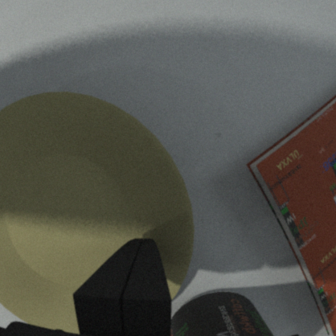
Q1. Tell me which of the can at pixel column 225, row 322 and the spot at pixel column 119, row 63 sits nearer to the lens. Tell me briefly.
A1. The can at pixel column 225, row 322 sits closer.

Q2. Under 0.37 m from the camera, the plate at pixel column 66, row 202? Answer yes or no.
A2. Yes

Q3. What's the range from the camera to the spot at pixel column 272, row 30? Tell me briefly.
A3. I'd estimate 0.160 m.

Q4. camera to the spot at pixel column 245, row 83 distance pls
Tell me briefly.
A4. 0.161 m.

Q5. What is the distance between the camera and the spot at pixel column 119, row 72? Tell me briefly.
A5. It's roughly 0.157 m from the lens.

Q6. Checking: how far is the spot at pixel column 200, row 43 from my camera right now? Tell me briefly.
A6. Its depth is about 0.158 m.

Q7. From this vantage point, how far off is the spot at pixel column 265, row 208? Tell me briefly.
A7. 0.167 m from the camera.

